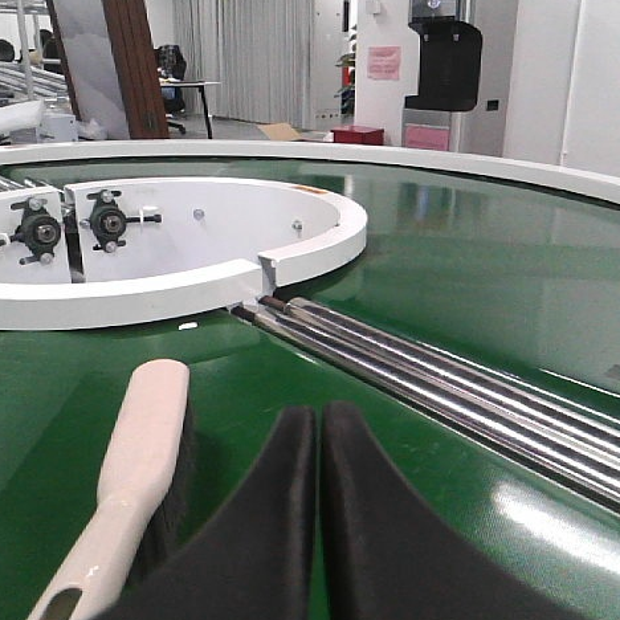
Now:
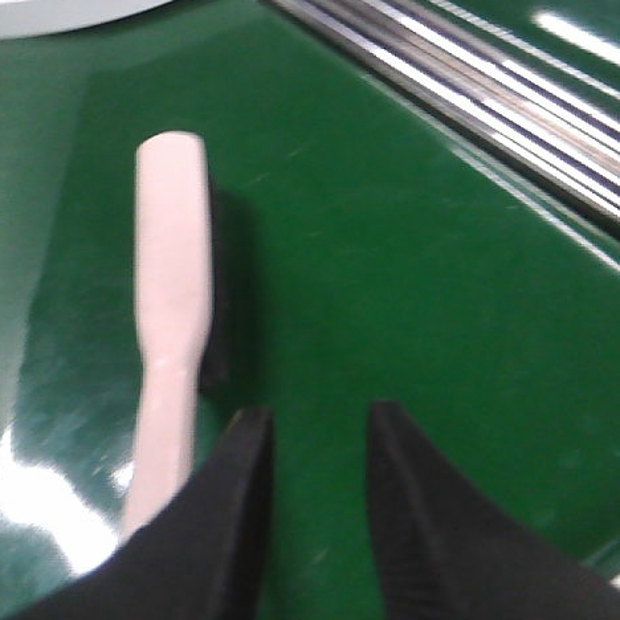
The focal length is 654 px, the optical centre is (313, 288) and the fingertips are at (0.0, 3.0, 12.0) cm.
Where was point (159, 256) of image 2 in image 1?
[133, 432]
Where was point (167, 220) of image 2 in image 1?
[148, 409]
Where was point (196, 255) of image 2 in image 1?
[168, 433]
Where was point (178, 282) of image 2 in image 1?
[146, 447]
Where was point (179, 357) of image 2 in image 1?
[134, 494]
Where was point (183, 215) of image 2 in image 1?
[163, 406]
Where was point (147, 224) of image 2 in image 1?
[129, 413]
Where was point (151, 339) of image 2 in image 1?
[109, 483]
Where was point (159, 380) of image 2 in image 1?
[109, 508]
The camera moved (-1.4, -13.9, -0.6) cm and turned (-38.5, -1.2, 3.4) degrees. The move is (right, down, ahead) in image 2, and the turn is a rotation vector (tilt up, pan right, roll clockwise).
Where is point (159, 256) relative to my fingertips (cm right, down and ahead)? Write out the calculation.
Match in image 1: (133, 432)
Lens distortion: small
Without the rotation = (133, 432) rotated by (38.5, 1.2, -3.4) degrees = (130, -20)
Disparity in y = -20 − 256 = -276 px
Pixels from centre = -20 − 288 = -308 px
Depth = (focal length × move down − pixels from centre × move ahead) ÷ disparity = (654 × (-13.9) − (-308) × (-0.6)) ÷ (-276) = (-9090.6 − 184.8) ÷ (-276) = -9275.4 ÷ (-276) = 33.6 cm
Right of the camera = (x − centre x) × depth ÷ focal length = (159 − 313) × 33.6 ÷ 654 = -7.9 cm
Down from the camera = (y − centre y) × depth ÷ focal length = (256 − 288) × 33.6 ÷ 654 = -1.6 cm
From the fingertips = (right, down, depth) − fingertips = (-7.9, -1.6, 33.6) − (0.0, 3.0, 12.0) = (-7.9, -4.6, 21.6) cm
Between the fingers? no
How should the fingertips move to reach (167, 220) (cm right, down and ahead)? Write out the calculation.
Match in image 1: (148, 409)
Lens distortion: small
Without the rotation = (148, 409) rotated by (38.5, 1.2, -3.4) degrees = (140, -48)
Disparity in y = -48 − 220 = -268 px
Pixels from centre = -48 − 288 = -336 px
Depth = (focal length × move down − pixels from centre × move ahead) ÷ disparity = (654 × (-13.9) − (-336) × (-0.6)) ÷ (-268) = (-9090.6 − 201.6) ÷ (-268) = -9292.2 ÷ (-268) = 34.7 cm
Right of the camera = (x − centre x) × depth ÷ focal length = (167 − 313) × 34.7 ÷ 654 = -7.7 cm
Down from the camera = (y − centre y) × depth ÷ focal length = (220 − 288) × 34.7 ÷ 654 = -3.6 cm
From the fingertips = (right, down, depth) − fingertips = (-7.7, -3.6, 34.7) − (0.0, 3.0, 12.0) = (-7.7, -6.6, 22.7) cm
Between the fingers? no
